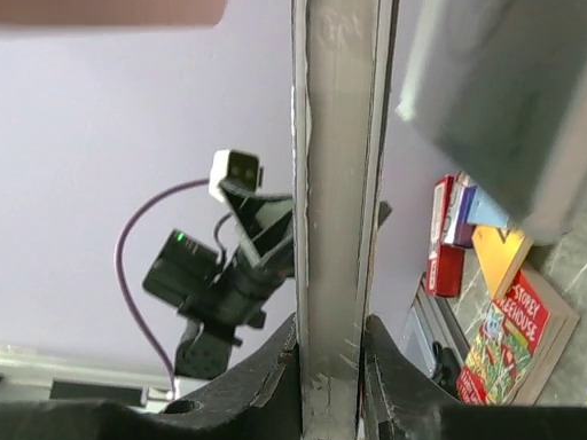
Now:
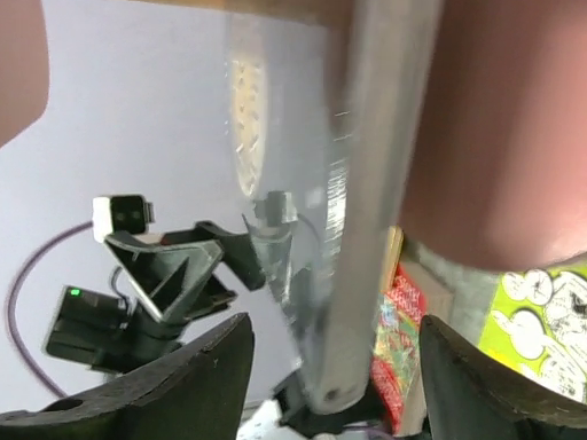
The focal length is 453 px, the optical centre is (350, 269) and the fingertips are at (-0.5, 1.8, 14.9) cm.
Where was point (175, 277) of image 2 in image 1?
[279, 225]
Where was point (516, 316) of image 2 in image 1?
out of view
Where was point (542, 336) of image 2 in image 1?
out of view
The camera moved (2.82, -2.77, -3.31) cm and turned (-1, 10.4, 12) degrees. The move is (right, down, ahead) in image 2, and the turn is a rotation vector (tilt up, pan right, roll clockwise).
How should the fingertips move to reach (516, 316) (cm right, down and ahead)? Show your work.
Same point in image 1: out of view, so can't triangulate
Estimated depth ≈ 35.1 cm
Right of the camera = (x - centre x) * depth / focal length = (516 - 350) * 35.1 / 453 = 12.9 cm
Down from the camera = (y - centre y) * depth / focal length = (316 - 269) * 35.1 / 453 = 3.6 cm
From the fingertips = (right, down, depth) - fingertips = (12.9, 3.6, 35.1) - (-0.5, 1.8, 14.9) = (13.4, 1.8, 20.2) cm
Between the fingers? no
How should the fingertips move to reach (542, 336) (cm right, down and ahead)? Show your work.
Same point in image 1: out of view, so can't triangulate
Estimated depth ≈ 32.4 cm
Right of the camera ≈ 13.9 cm
Down from the camera ≈ 4.8 cm
From the fingertips = (right, down, depth) - fingertips = (13.9, 4.8, 32.4) - (-0.5, 1.8, 14.9) = (14.4, 3.0, 17.5) cm
Between the fingers? no
